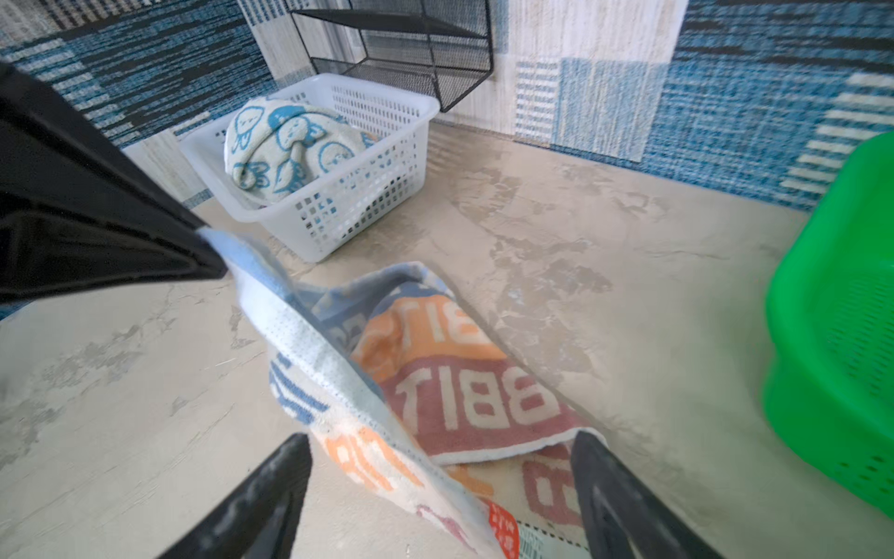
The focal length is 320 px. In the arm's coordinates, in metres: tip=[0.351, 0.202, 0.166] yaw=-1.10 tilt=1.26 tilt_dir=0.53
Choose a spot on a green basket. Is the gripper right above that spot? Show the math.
Green basket: at (811, 297)
Going straight down, the gripper lands at: (479, 537)
Offset right in the picture ≈ 0.189 m
Offset up in the picture ≈ 0.076 m
Picture right, in the arm's axes = (cos(yaw), sin(yaw)) = (cos(-1.10), sin(-1.10)) = (0.454, -0.891)
Picture up, in the arm's axes = (-sin(yaw), cos(yaw)) = (0.891, 0.454)
Move = offset right · picture right + offset up · picture up = 0.189 · (0.454, -0.891) + 0.076 · (0.891, 0.454) = (0.154, -0.134) m
New position = tip + move = (0.351, 0.202) + (0.154, -0.134) = (0.505, 0.068) m
Distance to move = √(0.154² + (-0.134)²) = 0.204 m
Lined up (within 0.02 m)? 0.204 ≥ 0.02, so no
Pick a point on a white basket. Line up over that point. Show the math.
White basket: at (333, 208)
Going straight down, the gripper lands at: (479, 537)
Offset right in the picture ≈ -0.135 m
Offset up in the picture ≈ 0.274 m
Picture right, in the arm's axes = (cos(yaw), sin(yaw)) = (cos(-1.10), sin(-1.10)) = (0.454, -0.891)
Picture up, in the arm's axes = (-sin(yaw), cos(yaw)) = (0.891, 0.454)
Move = offset right · picture right + offset up · picture up = -0.135 · (0.454, -0.891) + 0.274 · (0.891, 0.454) = (0.183, 0.245) m
New position = tip + move = (0.351, 0.202) + (0.183, 0.245) = (0.534, 0.447) m
Distance to move = √(0.183² + 0.245²) = 0.306 m
Lined up to begin with (within 0.02 m)? 0.306 ≥ 0.02, so no
